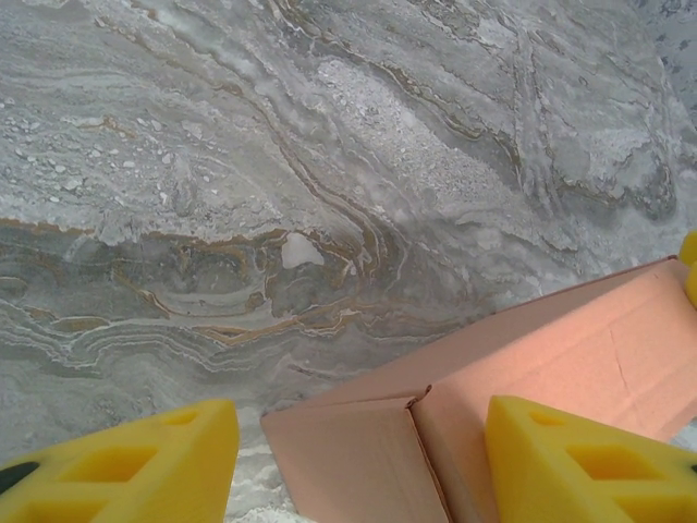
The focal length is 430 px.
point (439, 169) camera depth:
27.4 cm
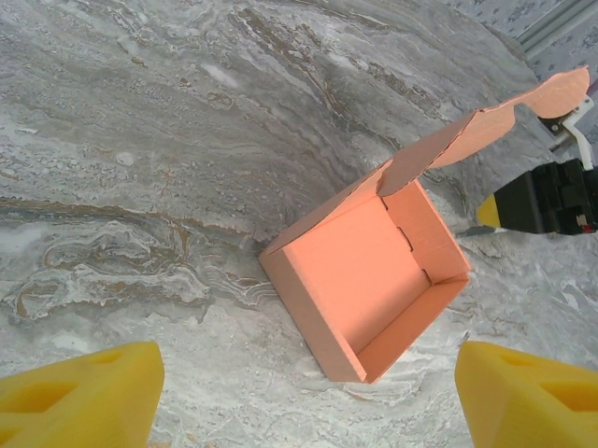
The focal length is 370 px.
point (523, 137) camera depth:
58.0 cm
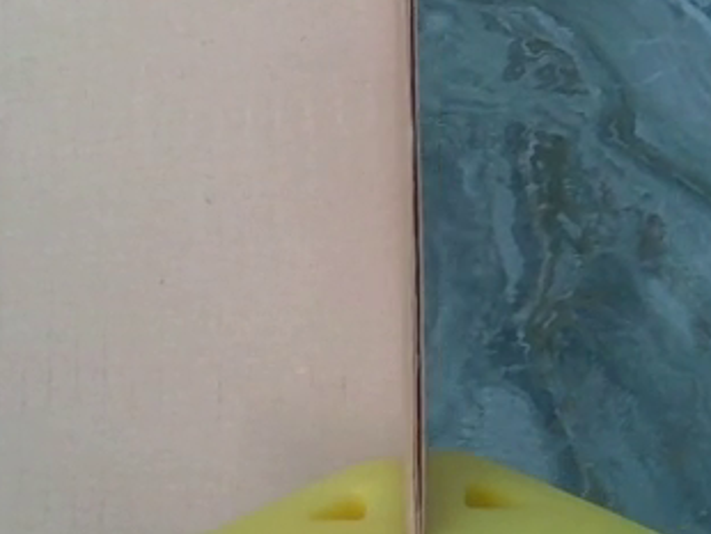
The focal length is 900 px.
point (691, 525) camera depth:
36.5 cm
